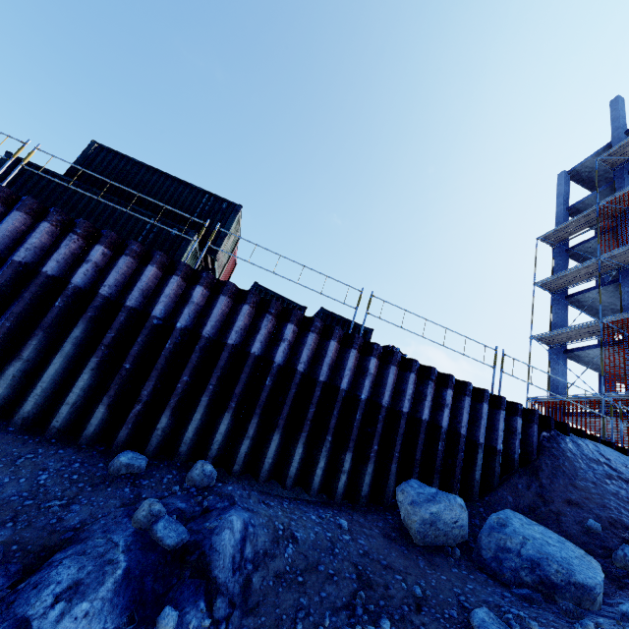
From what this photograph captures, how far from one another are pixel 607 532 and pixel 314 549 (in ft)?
17.4

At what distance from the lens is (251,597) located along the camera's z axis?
3365mm

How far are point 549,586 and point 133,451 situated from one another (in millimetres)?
6224

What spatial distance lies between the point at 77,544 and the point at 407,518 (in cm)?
446

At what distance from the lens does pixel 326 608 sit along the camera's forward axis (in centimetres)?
340

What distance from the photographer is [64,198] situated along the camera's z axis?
32.1 feet

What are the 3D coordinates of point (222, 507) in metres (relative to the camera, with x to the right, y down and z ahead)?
(-1.27, 2.66, 4.34)

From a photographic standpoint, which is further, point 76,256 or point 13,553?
point 76,256

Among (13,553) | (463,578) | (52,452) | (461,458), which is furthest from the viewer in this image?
(461,458)

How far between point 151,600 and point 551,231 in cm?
2743

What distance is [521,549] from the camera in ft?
14.6

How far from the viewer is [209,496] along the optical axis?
4.48 meters

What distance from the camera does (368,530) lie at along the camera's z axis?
5.11m

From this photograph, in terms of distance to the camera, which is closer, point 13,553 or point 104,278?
point 13,553

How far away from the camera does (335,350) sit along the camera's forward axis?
6875 millimetres

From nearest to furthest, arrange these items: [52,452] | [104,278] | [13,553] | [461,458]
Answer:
[13,553], [52,452], [104,278], [461,458]

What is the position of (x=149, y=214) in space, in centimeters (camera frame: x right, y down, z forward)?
(-542, -328, 1035)

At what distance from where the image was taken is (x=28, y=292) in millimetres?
5516

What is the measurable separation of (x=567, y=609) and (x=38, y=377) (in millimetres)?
7985

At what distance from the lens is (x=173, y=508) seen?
4.21 meters

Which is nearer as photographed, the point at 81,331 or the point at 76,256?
the point at 81,331

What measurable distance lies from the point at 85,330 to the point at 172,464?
283 centimetres

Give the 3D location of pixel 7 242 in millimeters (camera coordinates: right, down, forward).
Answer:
(-5592, -1315, 5727)
